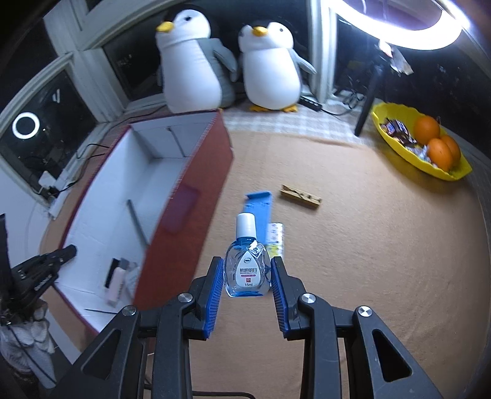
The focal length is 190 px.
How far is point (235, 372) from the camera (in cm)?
16.7
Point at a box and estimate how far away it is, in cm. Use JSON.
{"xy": [191, 190], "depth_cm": 19.9}
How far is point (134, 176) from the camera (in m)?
0.319
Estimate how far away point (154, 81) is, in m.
0.469
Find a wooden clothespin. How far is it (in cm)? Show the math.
Pixel: (300, 196)
Edges: (281, 189), (319, 204)
Apparent span = √((319 - 281)² + (204 - 189)²) = 41 px
True span ≈ 5.8 cm
Depth = focal length × true span / apparent span = 190 × 5.8 / 41 = 26.9 cm
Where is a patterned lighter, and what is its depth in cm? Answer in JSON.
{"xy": [275, 238], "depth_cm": 23.3}
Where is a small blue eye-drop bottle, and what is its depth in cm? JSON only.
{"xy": [246, 270], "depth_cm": 11.1}
